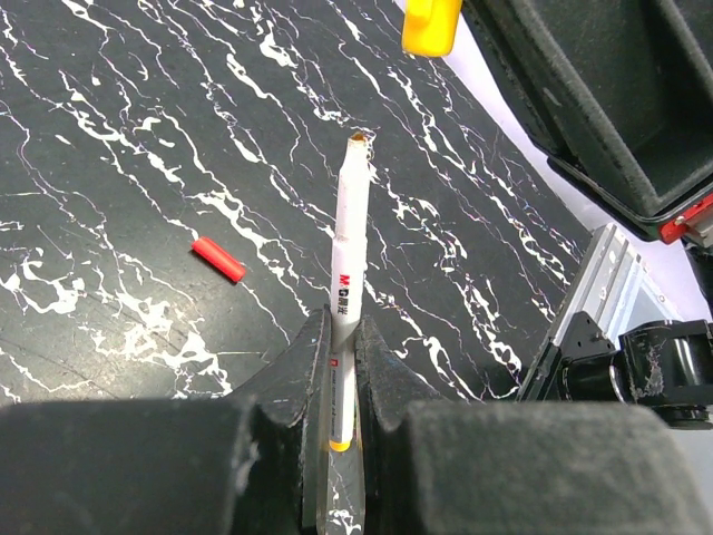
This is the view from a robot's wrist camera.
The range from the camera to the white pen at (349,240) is 0.12 meters.
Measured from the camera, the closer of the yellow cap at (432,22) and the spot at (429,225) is the yellow cap at (432,22).
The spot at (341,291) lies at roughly 0.13 meters from the camera.
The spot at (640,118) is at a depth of 0.10 meters.
